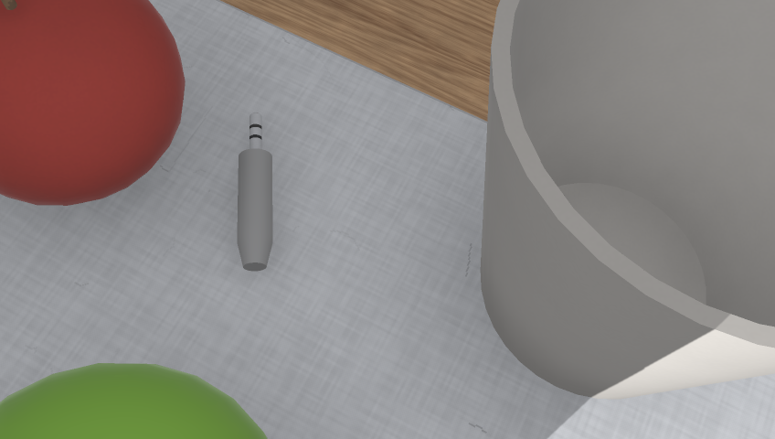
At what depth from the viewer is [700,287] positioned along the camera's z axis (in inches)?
7.89

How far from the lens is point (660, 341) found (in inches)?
4.55

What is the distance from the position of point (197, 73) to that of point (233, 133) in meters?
0.024

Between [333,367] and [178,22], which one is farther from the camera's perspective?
[178,22]

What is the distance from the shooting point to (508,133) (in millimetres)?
112

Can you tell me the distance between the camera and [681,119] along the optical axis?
185mm

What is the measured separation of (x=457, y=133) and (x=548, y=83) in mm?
58

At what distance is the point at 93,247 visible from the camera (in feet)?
0.660

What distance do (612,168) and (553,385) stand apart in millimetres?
62

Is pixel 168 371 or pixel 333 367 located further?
pixel 333 367

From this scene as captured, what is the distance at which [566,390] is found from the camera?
19.1 centimetres

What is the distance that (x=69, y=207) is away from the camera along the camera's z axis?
206mm

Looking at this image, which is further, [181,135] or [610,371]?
[181,135]

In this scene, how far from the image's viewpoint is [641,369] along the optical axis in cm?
13.8

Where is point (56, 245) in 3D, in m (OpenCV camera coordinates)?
(-0.089, 0.007, 0.201)

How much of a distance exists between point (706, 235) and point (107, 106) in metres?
0.155

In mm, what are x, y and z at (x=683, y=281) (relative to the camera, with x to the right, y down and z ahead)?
(80, 17, 201)
